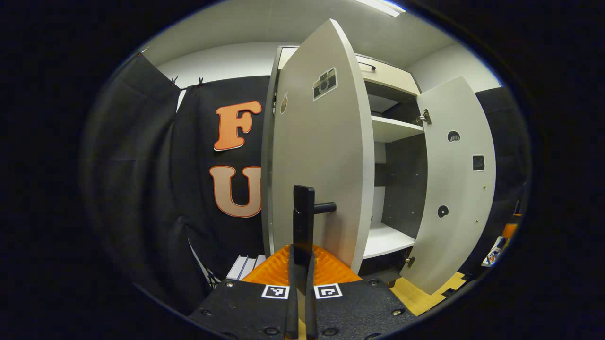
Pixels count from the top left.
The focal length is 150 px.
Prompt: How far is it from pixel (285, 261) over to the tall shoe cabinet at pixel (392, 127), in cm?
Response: Straight line: 49.1 cm.

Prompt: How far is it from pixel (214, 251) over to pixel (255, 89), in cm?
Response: Straight line: 119.5 cm.

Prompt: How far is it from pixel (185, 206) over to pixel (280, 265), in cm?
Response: Straight line: 93.2 cm.

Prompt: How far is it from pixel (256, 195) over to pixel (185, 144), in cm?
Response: Straight line: 56.6 cm.

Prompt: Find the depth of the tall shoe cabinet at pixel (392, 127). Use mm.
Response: Looks like 397 mm.

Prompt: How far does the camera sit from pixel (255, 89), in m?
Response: Maybe 0.742 m.

